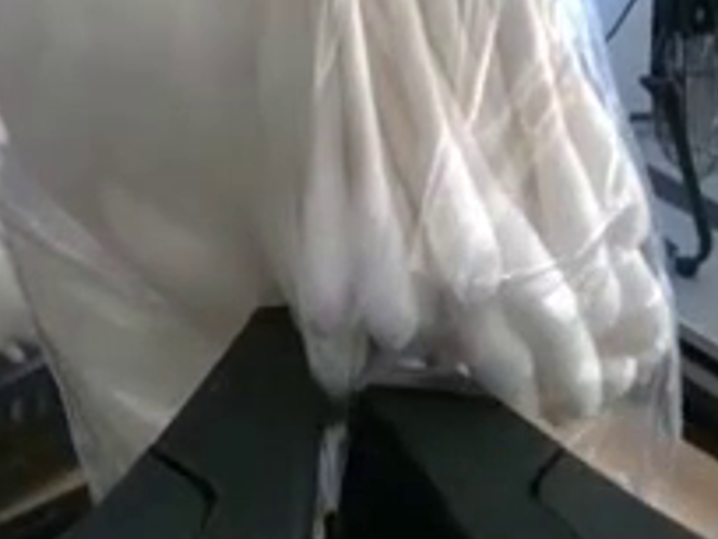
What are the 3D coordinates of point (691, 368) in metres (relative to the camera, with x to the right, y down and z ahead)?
(0.094, 0.027, 0.347)

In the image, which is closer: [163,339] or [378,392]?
[378,392]

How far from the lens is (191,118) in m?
0.102

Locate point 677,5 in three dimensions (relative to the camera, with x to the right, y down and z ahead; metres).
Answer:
(0.465, -0.393, 1.720)

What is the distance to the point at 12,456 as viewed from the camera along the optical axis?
27.9 centimetres

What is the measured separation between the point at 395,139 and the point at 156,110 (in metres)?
0.025

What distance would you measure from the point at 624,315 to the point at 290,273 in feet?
0.091

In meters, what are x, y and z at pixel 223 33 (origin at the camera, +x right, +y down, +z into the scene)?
(-0.012, -0.021, 0.098)

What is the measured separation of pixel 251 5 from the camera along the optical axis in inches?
3.76

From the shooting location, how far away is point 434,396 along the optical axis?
3.42 inches

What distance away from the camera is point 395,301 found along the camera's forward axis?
0.089 meters

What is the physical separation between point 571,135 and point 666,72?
1.693 m

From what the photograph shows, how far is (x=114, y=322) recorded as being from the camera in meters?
0.117

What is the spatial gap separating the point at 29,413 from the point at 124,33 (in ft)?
0.616

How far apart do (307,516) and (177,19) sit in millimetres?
50

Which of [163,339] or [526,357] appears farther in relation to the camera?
[163,339]

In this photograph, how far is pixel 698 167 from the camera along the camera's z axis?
5.988 ft

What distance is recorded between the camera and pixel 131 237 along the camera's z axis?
11.2cm

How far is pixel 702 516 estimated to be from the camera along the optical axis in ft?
1.049

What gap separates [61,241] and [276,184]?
3.2cm
